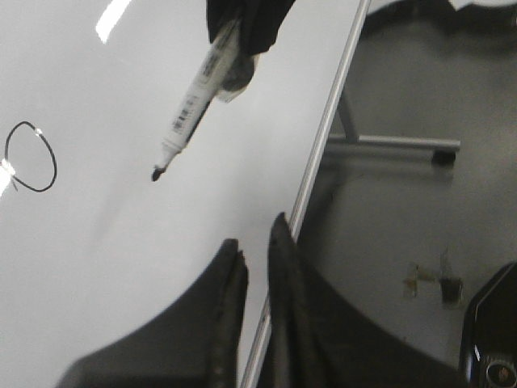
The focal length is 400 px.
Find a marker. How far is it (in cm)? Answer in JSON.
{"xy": [221, 56], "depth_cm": 21.9}
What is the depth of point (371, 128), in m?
1.355
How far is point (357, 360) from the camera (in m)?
0.066
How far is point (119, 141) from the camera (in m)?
0.358
